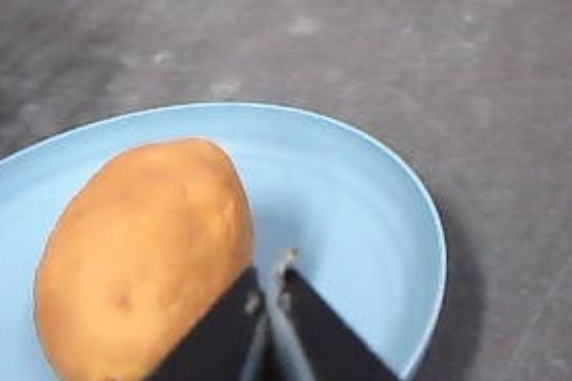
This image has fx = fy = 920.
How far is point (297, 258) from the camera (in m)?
0.319
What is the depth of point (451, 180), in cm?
35.2
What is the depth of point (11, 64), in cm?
50.5
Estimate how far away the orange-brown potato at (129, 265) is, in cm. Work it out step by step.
Physical size: about 8.1 cm
Edge pixels: (48, 356), (227, 157)
Size in the image = sqrt((227 - 48)^2 + (356 - 157)^2) = 268 px
Depth = focal length * physical size / size in the image = 920 * 8.1 / 268 = 27.8 cm
